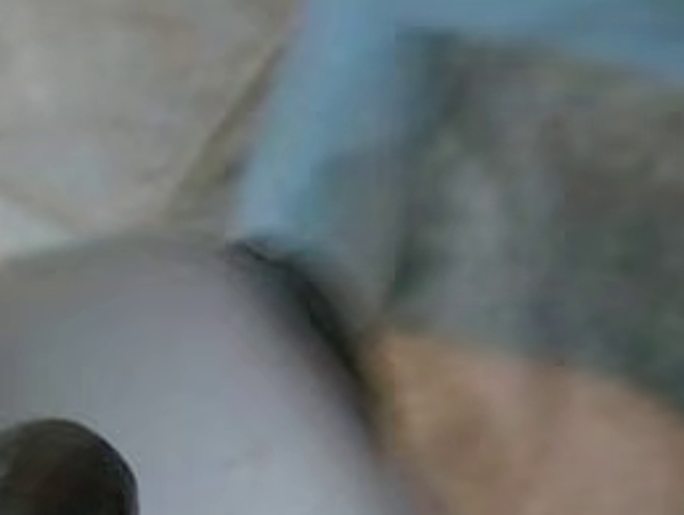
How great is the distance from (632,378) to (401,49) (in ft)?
0.962

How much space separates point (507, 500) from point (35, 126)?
0.307m

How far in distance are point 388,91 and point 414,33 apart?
39 millimetres

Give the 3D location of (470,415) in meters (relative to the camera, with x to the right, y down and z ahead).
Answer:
(0.065, 0.080, 0.534)

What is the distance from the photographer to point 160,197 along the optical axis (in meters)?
0.567

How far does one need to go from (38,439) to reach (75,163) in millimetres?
492

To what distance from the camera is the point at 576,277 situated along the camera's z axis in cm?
57.5

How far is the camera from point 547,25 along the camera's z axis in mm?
304

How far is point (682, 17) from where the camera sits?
0.986 ft

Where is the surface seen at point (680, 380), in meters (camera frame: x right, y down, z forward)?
(0.179, 0.066, 0.557)

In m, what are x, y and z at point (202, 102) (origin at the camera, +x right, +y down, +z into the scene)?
(-0.073, -0.080, 0.592)

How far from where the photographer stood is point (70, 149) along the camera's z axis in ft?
1.876

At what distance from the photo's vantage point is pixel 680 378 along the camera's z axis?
55.8 centimetres

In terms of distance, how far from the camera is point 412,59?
1.089ft

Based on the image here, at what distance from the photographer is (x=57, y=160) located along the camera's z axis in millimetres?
568

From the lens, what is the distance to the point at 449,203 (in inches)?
23.07
